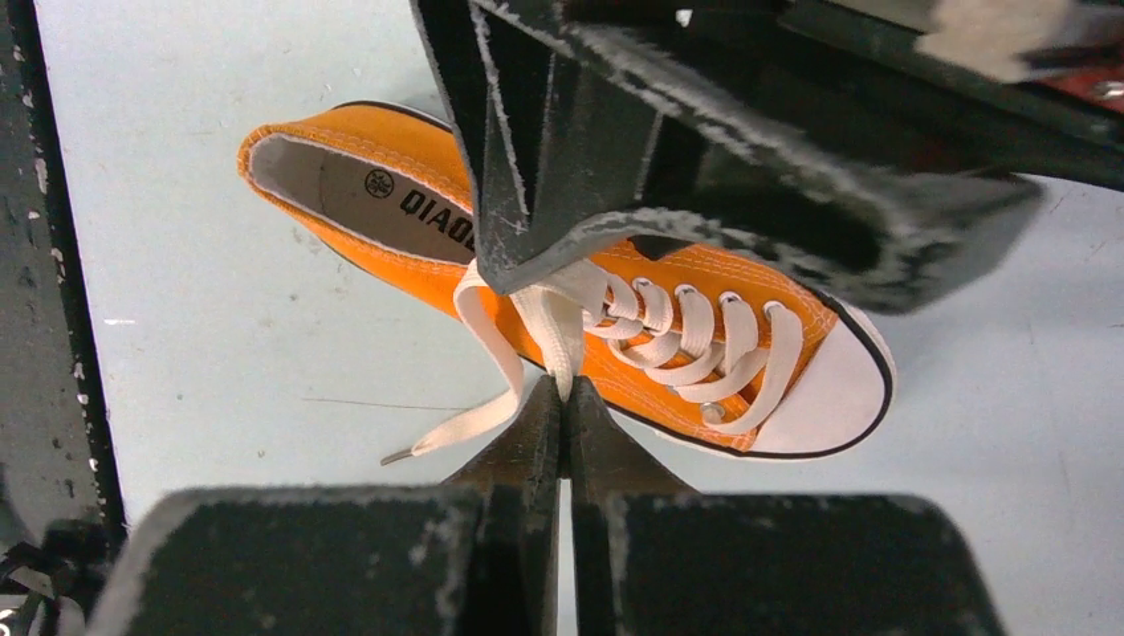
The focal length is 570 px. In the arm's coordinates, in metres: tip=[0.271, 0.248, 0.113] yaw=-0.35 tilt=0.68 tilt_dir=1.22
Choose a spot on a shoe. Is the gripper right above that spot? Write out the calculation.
Shoe: pixel (636, 384)
Spot straight below the gripper: (566, 310)
Error right in the picture ≈ 0.027 m
Error up in the picture ≈ -0.022 m
Picture right, in the arm's axes = (cos(yaw), sin(yaw)) = (cos(-0.35), sin(-0.35)) = (0.939, -0.343)
Picture up, in the arm's axes = (-sin(yaw), cos(yaw)) = (0.343, 0.939)
Move = error right · picture right + error up · picture up = 0.027 · (0.939, -0.343) + (-0.022) · (0.343, 0.939) = (0.018, -0.030) m
Goal = tip + move = (0.271, 0.248) + (0.018, -0.030) = (0.289, 0.218) m
Length of the move = √(0.018² + (-0.030)²) = 0.035 m
Lined up (within 0.02 m)? 0.035 ≥ 0.02, so no
